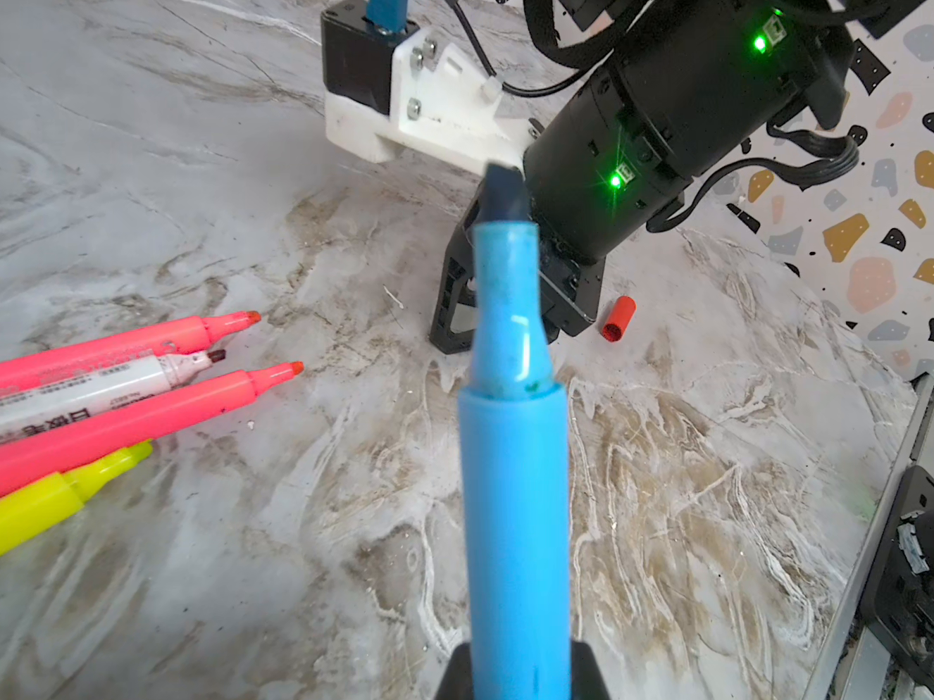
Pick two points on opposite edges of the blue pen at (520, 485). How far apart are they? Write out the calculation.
Actual size: about 1.4 cm
Endpoints: (463, 487), (567, 484)
Size in pixels = sqrt((567 - 463)^2 + (487 - 484)^2) = 104 px
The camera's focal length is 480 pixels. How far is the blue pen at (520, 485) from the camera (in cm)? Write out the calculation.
Depth = focal length * actual size / size in pixels = 480 * 1.4 / 104 = 6.5 cm
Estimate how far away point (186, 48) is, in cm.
33.1
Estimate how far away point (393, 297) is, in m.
0.288
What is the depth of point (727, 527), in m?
0.303
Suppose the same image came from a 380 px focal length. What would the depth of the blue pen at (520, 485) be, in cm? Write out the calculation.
Depth = focal length * actual size / size in pixels = 380 * 1.4 / 104 = 5.1 cm
